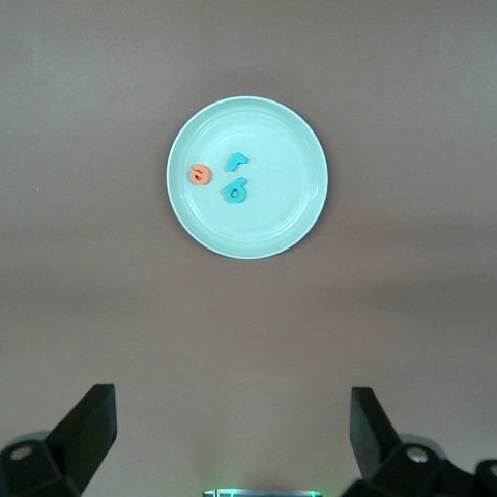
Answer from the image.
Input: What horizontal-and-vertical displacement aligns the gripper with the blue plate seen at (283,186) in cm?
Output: right 3.9 centimetres, up 9.9 centimetres
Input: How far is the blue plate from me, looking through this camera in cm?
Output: 51.3 centimetres
